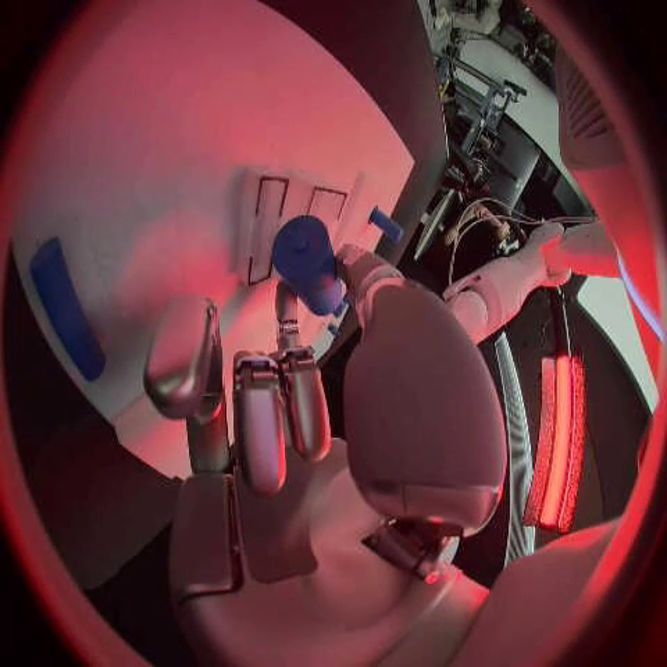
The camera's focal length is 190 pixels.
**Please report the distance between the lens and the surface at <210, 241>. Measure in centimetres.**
8.3 cm.

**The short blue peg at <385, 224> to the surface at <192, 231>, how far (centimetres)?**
19.6 cm.

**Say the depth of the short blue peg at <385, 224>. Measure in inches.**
7.9 in.

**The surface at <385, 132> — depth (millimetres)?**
140 mm.

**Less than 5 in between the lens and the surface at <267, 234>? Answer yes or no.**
Yes.

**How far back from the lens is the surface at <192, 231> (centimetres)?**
7.1 cm.

